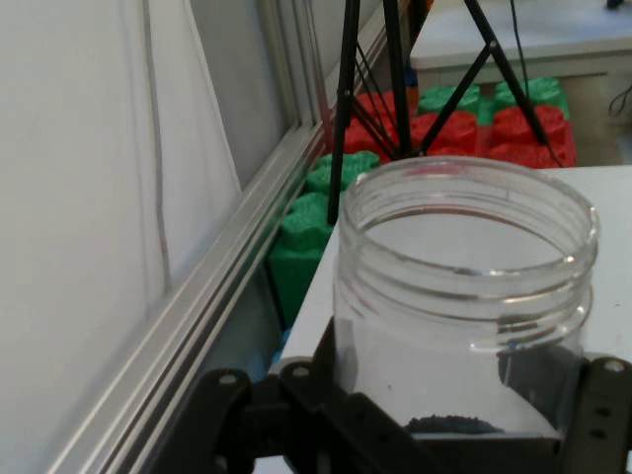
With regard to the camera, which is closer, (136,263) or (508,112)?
(136,263)

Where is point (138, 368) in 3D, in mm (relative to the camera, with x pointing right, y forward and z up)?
(-181, 616, -135)

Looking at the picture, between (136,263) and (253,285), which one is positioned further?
(253,285)

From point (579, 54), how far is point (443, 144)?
396 mm

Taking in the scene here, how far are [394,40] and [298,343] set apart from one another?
0.507 metres

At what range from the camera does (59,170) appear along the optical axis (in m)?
0.593

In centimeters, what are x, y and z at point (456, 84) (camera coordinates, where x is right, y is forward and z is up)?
(30.0, 127.6, 32.7)

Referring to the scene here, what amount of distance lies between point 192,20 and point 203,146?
0.171m

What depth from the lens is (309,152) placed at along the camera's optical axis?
1.059m

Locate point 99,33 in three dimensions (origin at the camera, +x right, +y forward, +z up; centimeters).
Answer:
(-23.2, 64.8, 22.0)

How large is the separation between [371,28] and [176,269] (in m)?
1.190

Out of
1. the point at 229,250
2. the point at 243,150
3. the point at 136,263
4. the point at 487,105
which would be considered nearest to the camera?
the point at 136,263

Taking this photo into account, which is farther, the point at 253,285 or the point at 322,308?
the point at 253,285

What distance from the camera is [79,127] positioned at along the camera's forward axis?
2.032 ft

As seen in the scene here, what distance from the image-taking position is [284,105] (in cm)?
113.2

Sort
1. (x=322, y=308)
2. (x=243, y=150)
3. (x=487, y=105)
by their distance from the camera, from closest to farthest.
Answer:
(x=322, y=308) < (x=243, y=150) < (x=487, y=105)

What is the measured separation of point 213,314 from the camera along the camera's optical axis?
2.288 ft

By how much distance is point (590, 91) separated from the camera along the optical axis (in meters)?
2.292

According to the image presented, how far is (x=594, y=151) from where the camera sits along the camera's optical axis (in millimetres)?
1909

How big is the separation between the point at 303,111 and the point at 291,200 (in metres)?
0.250

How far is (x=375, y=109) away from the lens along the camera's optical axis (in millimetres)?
1205

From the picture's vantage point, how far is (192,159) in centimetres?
82.4

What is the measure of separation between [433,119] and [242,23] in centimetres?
38.4
